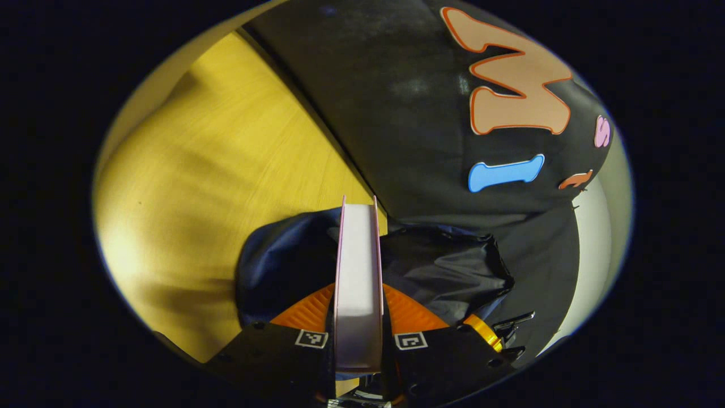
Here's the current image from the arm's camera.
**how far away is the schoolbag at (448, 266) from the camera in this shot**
The camera sees the schoolbag at (448, 266) at a depth of 0.213 metres.

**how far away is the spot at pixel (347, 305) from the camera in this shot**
The camera sees the spot at pixel (347, 305) at a depth of 0.105 metres.

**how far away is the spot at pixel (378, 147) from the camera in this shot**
The camera sees the spot at pixel (378, 147) at a depth of 0.429 metres.

